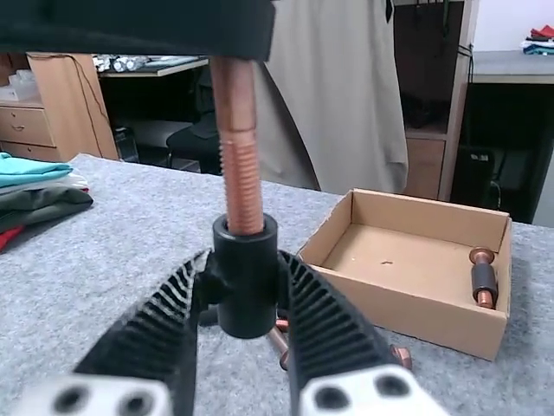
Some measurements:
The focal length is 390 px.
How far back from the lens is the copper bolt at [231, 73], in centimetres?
~10.0 cm.
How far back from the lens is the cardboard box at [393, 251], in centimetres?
~38.8 cm.
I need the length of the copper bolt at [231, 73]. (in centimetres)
~4.8 cm.
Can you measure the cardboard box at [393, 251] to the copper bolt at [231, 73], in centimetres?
~32.7 cm.
